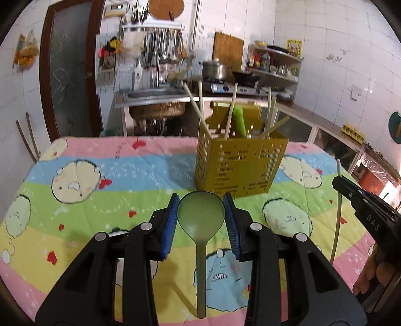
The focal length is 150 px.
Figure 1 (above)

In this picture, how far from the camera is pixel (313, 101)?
approx. 149.7 centimeters
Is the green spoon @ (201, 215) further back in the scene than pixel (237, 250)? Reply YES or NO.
YES
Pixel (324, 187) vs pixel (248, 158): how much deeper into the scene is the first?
approx. 7.4 centimeters
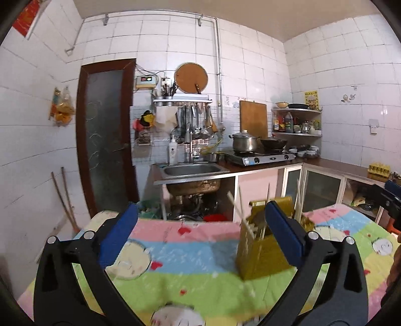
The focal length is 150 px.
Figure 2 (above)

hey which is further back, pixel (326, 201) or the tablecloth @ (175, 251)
pixel (326, 201)
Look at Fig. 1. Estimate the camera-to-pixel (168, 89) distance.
approx. 128.3 centimeters
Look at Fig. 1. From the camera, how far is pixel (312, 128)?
approx. 115.6 centimeters
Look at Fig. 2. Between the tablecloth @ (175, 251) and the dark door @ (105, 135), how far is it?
approx. 140.6 centimeters
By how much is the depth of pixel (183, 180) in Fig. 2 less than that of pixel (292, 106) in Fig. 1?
44.0 centimeters
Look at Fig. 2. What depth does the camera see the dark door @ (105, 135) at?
approx. 133.3 centimeters
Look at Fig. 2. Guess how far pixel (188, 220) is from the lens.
approx. 128.2 centimeters
